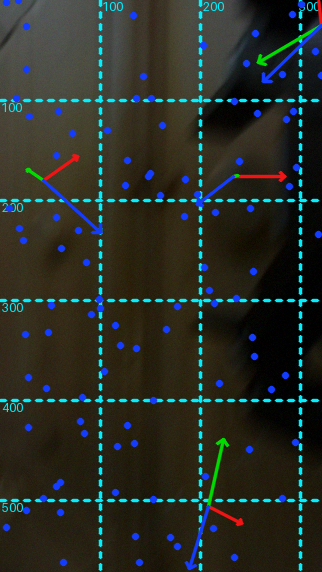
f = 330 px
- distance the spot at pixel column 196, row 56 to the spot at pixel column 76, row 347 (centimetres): 25.1
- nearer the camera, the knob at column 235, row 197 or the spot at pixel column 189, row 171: knob at column 235, row 197
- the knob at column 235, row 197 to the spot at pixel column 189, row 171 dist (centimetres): 5.4
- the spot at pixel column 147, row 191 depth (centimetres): 24.6
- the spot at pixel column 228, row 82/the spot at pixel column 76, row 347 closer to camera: spot at pixel column 228, row 82
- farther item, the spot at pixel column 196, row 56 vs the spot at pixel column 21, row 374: spot at pixel column 21, row 374
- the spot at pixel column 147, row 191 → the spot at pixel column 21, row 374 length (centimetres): 28.2
